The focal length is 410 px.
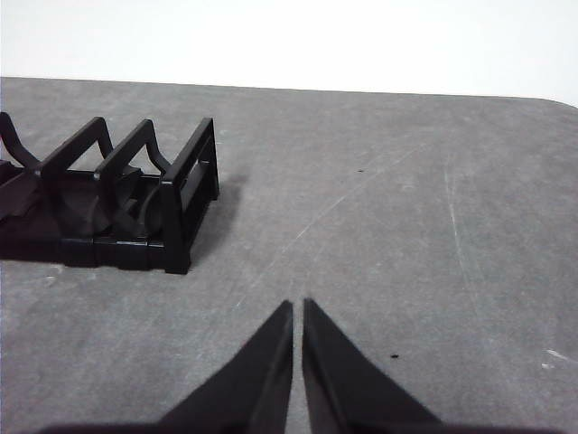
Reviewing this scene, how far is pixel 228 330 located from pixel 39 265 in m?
0.160

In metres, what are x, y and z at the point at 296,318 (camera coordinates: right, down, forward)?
(0.000, 0.069, 0.273)

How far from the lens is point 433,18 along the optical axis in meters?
0.633

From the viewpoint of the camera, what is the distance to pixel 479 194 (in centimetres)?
41.9

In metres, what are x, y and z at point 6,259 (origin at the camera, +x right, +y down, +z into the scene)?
(-0.220, 0.034, 0.310)

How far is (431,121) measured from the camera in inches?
23.32

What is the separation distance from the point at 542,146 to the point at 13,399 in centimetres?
59.3

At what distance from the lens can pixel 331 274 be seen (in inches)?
12.24

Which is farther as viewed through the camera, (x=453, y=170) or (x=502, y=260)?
(x=453, y=170)

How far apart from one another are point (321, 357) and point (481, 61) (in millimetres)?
710

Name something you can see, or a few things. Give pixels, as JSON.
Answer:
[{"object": "rack", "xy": [117, 199]}]

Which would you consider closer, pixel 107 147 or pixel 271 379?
pixel 271 379

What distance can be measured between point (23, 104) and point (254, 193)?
41.5 centimetres

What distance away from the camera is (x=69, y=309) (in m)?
0.273

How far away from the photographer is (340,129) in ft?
1.811

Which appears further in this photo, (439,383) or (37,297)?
(37,297)

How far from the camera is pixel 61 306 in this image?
275 mm

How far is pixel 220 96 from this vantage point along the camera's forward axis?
0.651m
